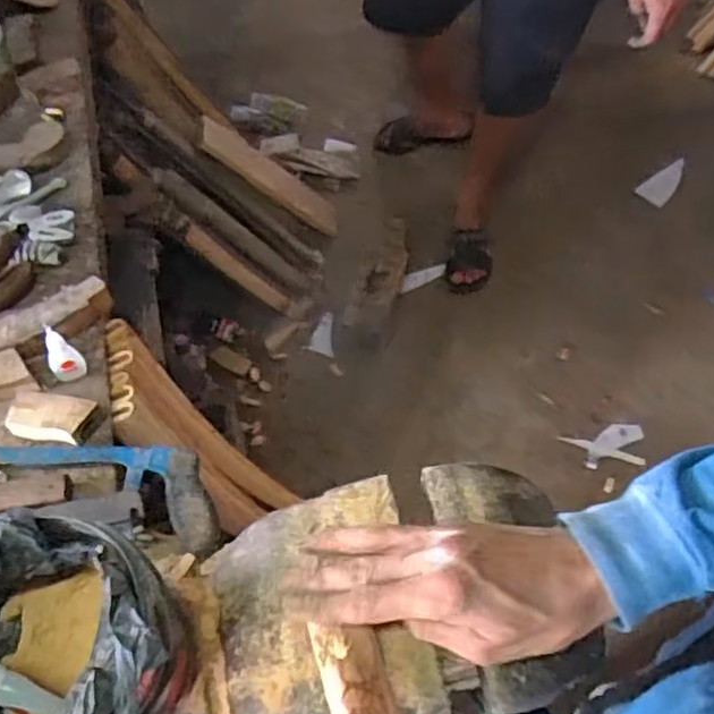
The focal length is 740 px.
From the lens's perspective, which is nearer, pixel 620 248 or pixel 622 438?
pixel 622 438

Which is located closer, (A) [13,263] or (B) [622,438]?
(A) [13,263]

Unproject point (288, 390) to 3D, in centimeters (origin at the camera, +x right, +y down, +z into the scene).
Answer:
(-15.7, 7.8, 165.0)

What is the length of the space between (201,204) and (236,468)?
0.700m

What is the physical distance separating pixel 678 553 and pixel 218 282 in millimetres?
1364

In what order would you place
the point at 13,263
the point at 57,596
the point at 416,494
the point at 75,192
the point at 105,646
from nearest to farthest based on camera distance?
the point at 105,646
the point at 57,596
the point at 13,263
the point at 75,192
the point at 416,494

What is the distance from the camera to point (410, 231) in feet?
6.024

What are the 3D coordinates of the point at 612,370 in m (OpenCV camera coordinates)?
(0.577, 0.036, 1.765)

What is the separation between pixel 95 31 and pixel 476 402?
1.060 metres

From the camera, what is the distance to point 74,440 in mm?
731

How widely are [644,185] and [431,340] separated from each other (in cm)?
82.5

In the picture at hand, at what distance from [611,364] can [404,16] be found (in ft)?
2.883

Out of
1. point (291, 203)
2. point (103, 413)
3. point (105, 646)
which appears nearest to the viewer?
point (105, 646)

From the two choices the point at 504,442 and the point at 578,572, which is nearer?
the point at 578,572

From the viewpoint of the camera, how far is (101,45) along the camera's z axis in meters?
1.401

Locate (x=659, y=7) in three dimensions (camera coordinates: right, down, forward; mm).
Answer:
(430, -500, 1166)

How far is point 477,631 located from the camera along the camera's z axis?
375mm

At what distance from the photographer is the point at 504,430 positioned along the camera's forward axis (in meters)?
1.612

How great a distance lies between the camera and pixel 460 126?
206.2 centimetres

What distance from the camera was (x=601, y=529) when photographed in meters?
0.390

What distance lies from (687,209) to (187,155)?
133.1 cm

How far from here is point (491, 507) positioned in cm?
46.6

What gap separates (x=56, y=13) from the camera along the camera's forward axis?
3.940 feet
